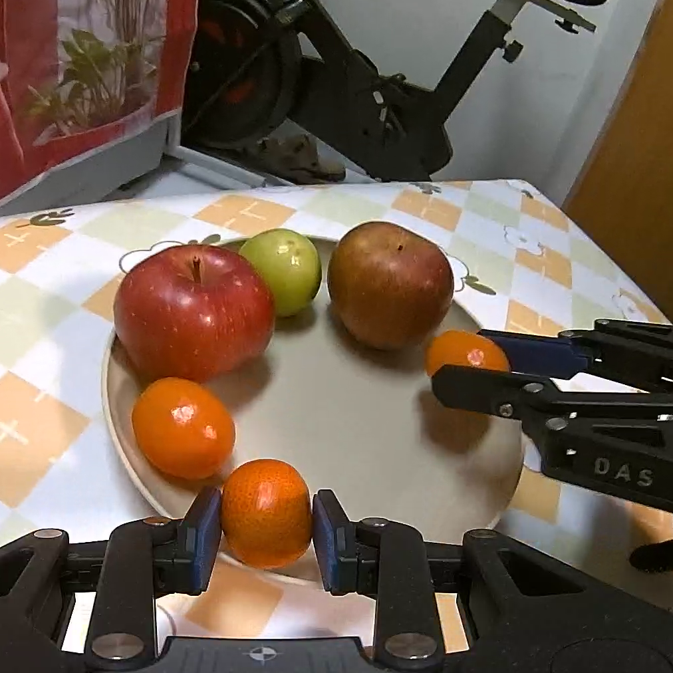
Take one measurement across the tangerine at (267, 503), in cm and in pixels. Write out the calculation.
True size ≈ 3.5 cm
Edge pixels: (267, 459), (267, 569)
Apparent size = 569 − 459 = 110 px
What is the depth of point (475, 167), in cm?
119.4
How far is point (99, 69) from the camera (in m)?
0.787
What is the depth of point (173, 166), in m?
1.231
